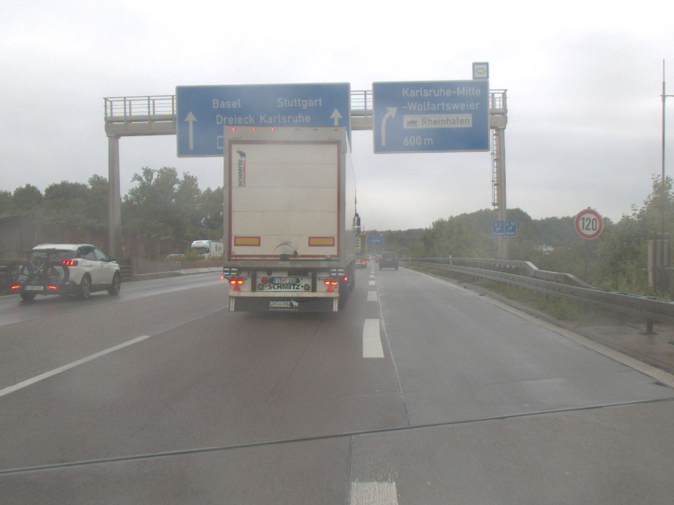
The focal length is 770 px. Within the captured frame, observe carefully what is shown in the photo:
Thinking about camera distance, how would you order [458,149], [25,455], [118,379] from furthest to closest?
[458,149], [118,379], [25,455]

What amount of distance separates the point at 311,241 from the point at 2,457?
396 inches

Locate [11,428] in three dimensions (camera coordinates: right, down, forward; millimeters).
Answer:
(-2708, 1396, 6536)

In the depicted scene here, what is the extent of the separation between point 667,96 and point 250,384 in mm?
12234

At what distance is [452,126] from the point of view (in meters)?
39.5

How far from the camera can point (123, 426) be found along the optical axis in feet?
21.8

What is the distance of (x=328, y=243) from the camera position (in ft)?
50.4

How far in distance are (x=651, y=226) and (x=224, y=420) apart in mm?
21152

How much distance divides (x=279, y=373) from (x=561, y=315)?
8812mm

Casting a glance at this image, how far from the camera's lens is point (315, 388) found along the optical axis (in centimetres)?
833

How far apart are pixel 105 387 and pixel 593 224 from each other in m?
14.5

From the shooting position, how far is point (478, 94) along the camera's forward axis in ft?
129

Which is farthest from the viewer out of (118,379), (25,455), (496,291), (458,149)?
(458,149)

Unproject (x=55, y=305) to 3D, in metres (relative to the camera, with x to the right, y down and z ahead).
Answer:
(-7.46, 1.33, 20.72)

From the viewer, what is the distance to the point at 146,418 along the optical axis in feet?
22.8

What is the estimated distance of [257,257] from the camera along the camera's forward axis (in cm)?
1541

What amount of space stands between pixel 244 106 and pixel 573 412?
3460 centimetres

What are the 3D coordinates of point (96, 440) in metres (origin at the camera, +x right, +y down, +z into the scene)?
(-1.90, 1.42, 6.20)

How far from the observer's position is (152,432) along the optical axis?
6355 mm

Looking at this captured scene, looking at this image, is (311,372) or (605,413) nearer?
(605,413)

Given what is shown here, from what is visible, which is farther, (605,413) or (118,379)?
(118,379)

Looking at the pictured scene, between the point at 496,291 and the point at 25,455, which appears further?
the point at 496,291

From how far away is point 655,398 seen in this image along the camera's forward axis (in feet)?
25.7
